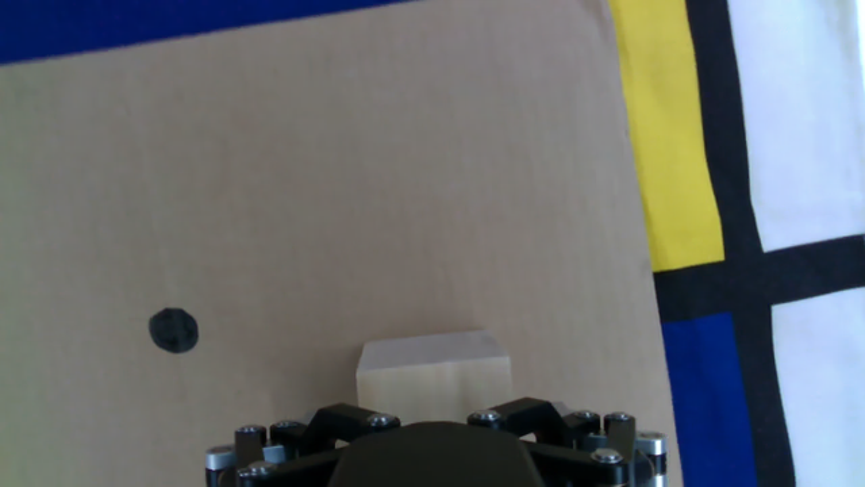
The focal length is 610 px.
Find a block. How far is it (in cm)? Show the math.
Position in the image: (434, 378)
Endpoints: (357, 385), (510, 372)
Size in pixels = sqrt((510 - 357)^2 + (385 - 372)^2) = 154 px
Physical size ≈ 5.9 cm
Distance from the camera = focal length * physical size / size in pixels = 610 * 5.9 / 154 = 23.4 cm
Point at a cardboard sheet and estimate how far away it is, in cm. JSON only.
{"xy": [341, 180], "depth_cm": 29.0}
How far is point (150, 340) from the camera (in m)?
0.286
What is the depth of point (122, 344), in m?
0.285
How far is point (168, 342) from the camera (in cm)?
28.7
